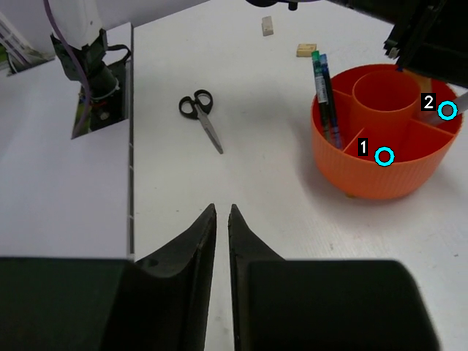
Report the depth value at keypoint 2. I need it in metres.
0.276 m
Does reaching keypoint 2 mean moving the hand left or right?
Right
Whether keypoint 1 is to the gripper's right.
Yes
